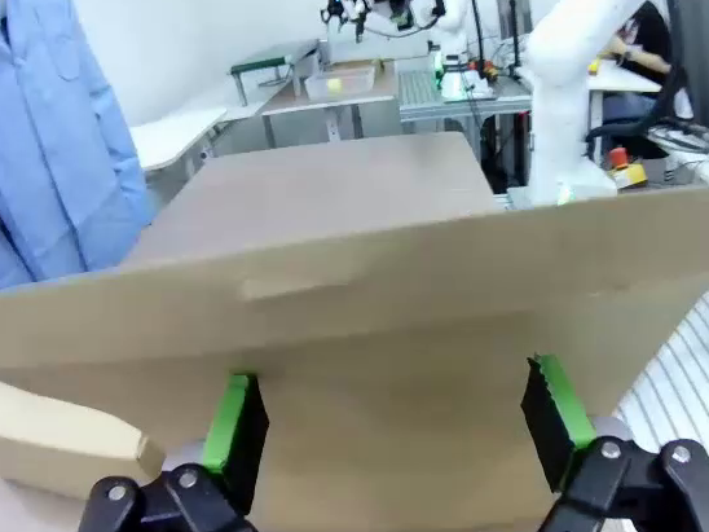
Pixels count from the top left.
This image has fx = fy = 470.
Depth estimate for pixel (461, 232), please.
[A] 3.6 in
[B] 2.4 in
[C] 8.3 in
[D] 5.5 in
A
camera to pixel (117, 9) longer than camera to pixel (674, 377)?
[A] No
[B] Yes
B
From the camera, how far is pixel (241, 524)?
[A] 21.5 in
[B] 3.1 in
[C] 5.9 in
[D] 11.2 in
B
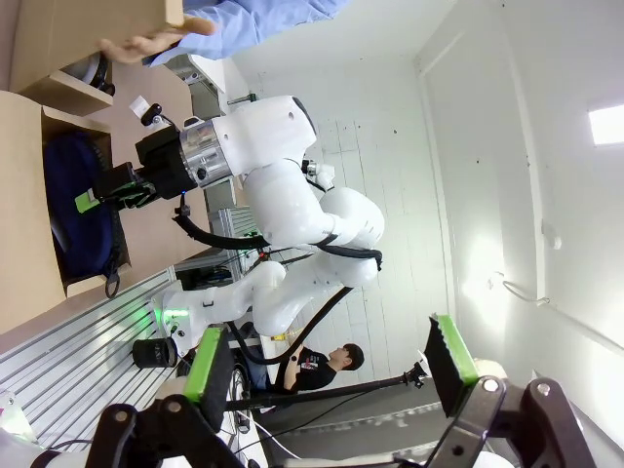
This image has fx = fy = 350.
Depth estimate for pixel (82, 299), please.
[A] 36.1 in
[B] 65.6 in
[C] 19.8 in
C
camera to pixel (531, 361) longer than camera to pixel (405, 207)?
[A] Yes
[B] No
B
From the camera, how far is pixel (555, 116)?
[A] 66.8 in
[B] 101.2 in
A
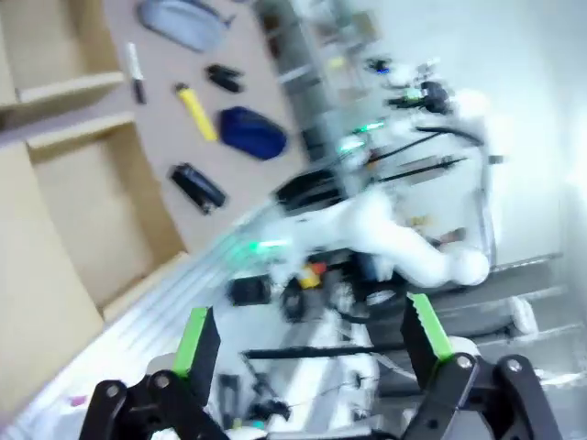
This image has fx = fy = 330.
Depth estimate for pixel (227, 220), please.
[A] 16.4 in
[B] 28.6 in
B
camera to pixel (356, 115) longer than camera to pixel (261, 225)?
[A] No
[B] Yes
B
From the camera, how far is pixel (282, 225)?
[A] 20.3 in
[B] 40.5 in
B
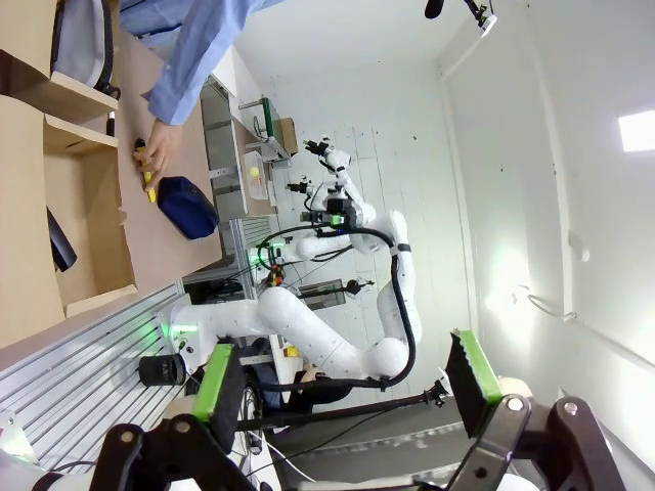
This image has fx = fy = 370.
Depth estimate for pixel (332, 40), please.
[A] 69.8 in
[B] 26.5 in
[C] 113.2 in
[D] 43.0 in
C
camera to pixel (368, 298) longer than camera to pixel (41, 229)?
[A] Yes
[B] No
A
From the camera, how far is pixel (431, 116)?
[A] 140.0 in
[B] 70.2 in
[C] 35.2 in
A
